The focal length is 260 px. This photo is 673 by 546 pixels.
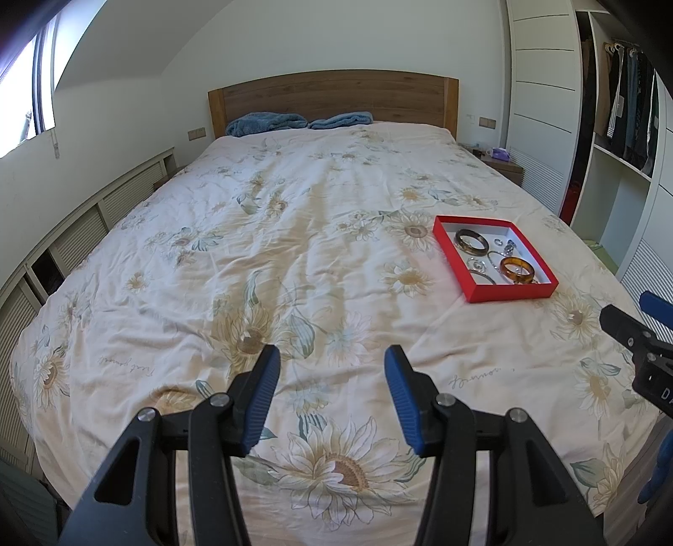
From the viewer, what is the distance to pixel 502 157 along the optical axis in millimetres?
1491

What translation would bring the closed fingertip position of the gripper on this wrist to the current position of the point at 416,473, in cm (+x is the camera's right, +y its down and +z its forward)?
(7.9, 14.6, 5.6)

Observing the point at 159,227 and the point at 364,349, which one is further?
the point at 159,227

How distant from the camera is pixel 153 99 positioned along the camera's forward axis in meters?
1.260

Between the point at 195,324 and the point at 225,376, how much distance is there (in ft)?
0.302

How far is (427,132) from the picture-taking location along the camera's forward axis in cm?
131.0

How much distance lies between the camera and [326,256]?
471 millimetres

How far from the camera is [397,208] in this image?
23.66 inches

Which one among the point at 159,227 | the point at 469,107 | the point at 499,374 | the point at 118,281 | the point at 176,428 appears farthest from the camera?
the point at 469,107

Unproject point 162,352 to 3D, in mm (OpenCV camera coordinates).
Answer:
(-247, 100, 304)

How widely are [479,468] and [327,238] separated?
0.462 meters

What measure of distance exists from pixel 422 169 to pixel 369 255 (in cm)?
61.0

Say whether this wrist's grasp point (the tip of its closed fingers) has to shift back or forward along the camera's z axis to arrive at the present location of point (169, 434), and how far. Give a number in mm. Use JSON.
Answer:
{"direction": "back", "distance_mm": 71}

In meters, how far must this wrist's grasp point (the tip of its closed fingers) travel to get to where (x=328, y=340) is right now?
0.209

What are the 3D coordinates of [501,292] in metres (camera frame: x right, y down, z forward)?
(0.266, 0.015, 0.347)

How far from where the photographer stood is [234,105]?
1496 millimetres

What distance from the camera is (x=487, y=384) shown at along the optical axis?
25.6 centimetres

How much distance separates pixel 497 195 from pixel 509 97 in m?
1.645

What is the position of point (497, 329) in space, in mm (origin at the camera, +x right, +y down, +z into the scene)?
(240, 67, 319)

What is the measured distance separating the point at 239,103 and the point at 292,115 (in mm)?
514

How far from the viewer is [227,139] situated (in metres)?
1.329

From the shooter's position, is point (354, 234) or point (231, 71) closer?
point (354, 234)

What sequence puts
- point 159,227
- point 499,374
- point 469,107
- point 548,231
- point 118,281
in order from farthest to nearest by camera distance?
1. point 469,107
2. point 159,227
3. point 548,231
4. point 118,281
5. point 499,374

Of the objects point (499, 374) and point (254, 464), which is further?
point (499, 374)

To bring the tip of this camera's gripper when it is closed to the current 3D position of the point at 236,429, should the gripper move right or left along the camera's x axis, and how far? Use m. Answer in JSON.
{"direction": "left", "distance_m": 0.029}

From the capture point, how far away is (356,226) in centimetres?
54.1

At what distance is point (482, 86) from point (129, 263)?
7.984ft
